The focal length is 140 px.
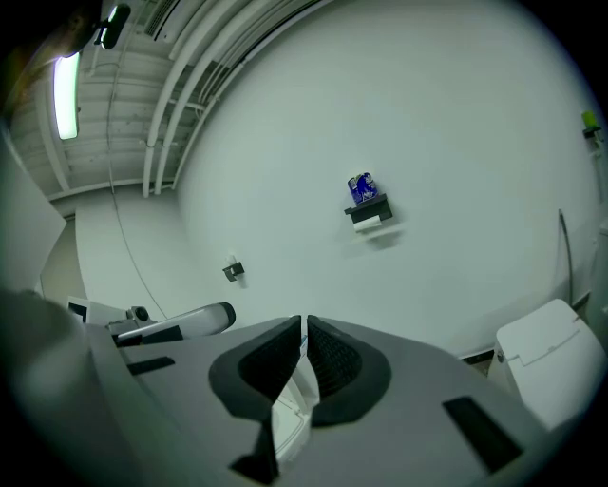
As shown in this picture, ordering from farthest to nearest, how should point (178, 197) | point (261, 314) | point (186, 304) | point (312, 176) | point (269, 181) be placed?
point (178, 197) → point (186, 304) → point (261, 314) → point (269, 181) → point (312, 176)

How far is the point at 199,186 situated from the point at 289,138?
121.5 cm

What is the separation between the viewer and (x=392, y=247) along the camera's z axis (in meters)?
0.567

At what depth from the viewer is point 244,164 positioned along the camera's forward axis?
88.0 cm

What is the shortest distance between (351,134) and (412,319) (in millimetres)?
927

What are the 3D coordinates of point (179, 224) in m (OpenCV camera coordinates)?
(-1.866, -0.296, 1.729)

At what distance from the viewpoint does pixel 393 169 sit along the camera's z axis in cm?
49.0

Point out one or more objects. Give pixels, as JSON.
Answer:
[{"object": "holder", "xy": [370, 213]}]

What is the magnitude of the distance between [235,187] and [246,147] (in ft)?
0.990

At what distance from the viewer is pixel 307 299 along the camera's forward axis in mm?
872

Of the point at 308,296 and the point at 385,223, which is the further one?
the point at 308,296

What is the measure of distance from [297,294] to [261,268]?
331 mm

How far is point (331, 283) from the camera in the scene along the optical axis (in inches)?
30.00

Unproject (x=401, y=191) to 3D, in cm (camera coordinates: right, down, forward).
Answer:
(39.4, -21.1, 49.8)

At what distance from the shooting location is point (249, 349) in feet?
0.195

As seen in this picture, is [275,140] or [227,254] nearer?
[275,140]

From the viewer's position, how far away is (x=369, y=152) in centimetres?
51.9

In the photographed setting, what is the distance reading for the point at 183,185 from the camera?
1527 millimetres
